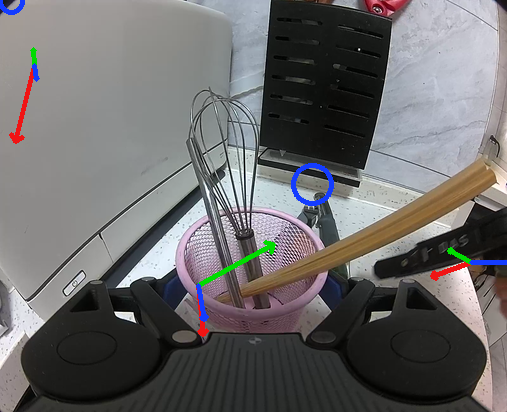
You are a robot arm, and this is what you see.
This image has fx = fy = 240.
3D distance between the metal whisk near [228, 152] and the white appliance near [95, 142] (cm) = 28.2
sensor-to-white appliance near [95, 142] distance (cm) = 15.1
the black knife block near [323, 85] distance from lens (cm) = 26.6
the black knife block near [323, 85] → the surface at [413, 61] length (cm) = 15.9
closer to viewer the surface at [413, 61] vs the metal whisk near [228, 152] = surface at [413, 61]
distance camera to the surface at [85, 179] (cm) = 15.2
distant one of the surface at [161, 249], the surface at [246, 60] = surface at [246, 60]
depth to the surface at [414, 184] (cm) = 33.6
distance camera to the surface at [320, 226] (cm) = 29.3
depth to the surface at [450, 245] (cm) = 11.9
